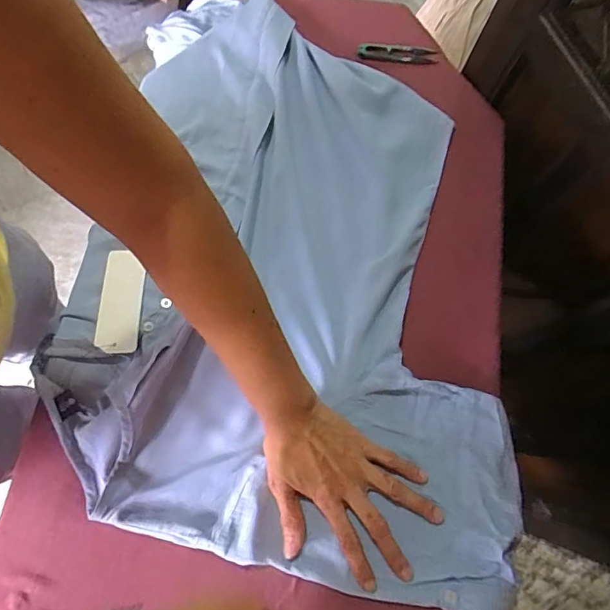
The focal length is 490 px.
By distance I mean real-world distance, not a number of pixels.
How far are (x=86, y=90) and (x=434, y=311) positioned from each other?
1.300 ft

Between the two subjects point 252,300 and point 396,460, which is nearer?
point 252,300

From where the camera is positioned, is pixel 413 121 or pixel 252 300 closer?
pixel 252 300

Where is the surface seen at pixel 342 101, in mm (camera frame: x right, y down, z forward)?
(45, -246, 581)

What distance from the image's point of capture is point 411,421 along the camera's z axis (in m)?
0.490

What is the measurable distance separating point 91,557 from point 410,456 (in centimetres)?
30.8

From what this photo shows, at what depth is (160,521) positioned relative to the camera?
0.454 m

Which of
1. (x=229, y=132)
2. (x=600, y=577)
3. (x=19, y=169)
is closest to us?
(x=229, y=132)

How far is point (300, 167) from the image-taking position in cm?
57.2

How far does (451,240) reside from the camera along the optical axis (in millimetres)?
542

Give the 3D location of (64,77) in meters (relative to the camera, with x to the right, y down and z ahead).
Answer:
(-0.119, -0.113, 0.233)

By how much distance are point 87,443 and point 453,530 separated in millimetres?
357

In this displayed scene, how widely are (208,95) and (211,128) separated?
0.048 metres

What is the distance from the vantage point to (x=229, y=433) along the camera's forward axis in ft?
1.587

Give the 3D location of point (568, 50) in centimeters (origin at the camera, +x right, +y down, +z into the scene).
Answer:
(25.1, -24.3, 46.2)

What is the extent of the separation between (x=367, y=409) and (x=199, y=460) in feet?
0.562

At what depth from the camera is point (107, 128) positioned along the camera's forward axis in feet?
0.861

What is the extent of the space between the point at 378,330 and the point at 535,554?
712 mm

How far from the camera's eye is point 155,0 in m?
1.347

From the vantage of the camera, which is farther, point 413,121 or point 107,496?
point 413,121

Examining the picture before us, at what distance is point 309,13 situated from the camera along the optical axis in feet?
2.085

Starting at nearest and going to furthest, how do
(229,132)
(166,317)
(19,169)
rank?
(166,317) → (229,132) → (19,169)

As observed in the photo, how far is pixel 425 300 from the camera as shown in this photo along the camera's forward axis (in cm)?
53.3
